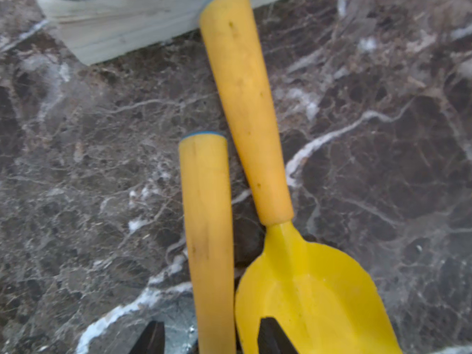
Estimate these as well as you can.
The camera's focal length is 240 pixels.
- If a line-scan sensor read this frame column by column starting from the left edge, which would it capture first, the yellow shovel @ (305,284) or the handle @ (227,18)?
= the handle
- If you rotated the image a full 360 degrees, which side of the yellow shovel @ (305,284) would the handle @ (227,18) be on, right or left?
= left
